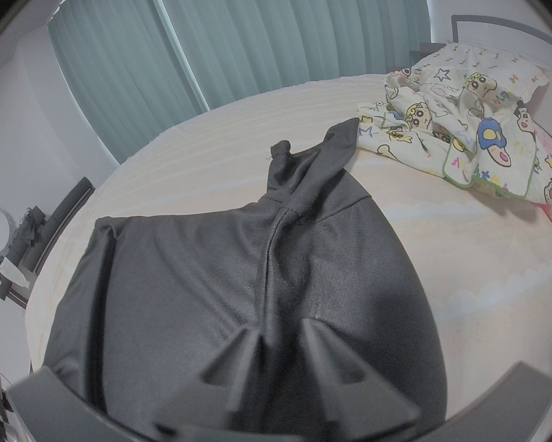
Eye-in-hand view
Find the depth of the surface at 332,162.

0.156 m.

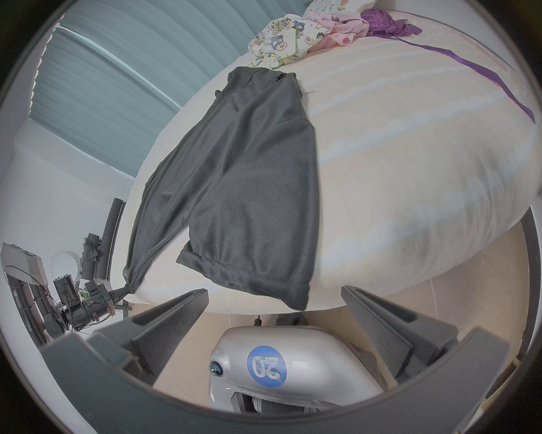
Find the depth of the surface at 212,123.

0.277 m.

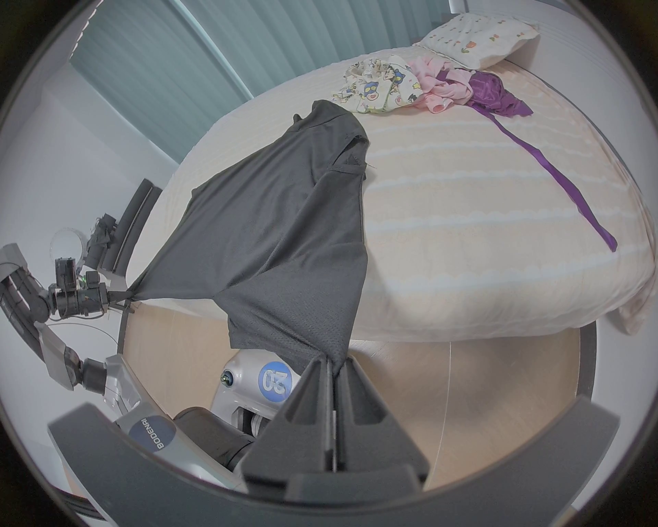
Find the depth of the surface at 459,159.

0.216 m.

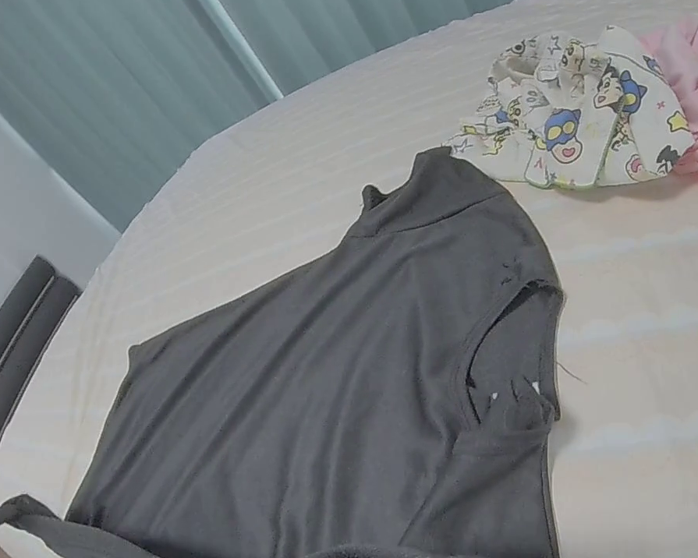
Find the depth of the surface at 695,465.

0.148 m.

